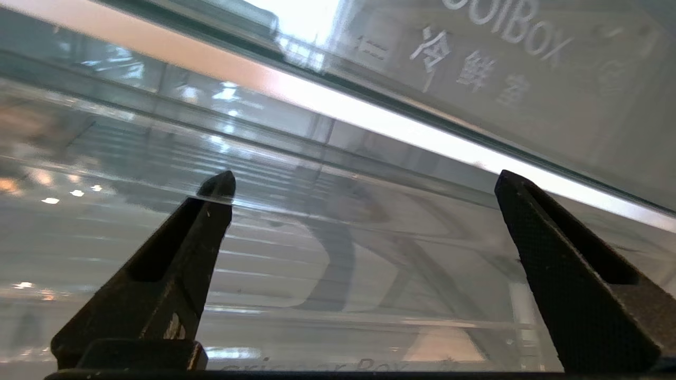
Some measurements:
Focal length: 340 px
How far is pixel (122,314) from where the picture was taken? 6.5 centimeters.
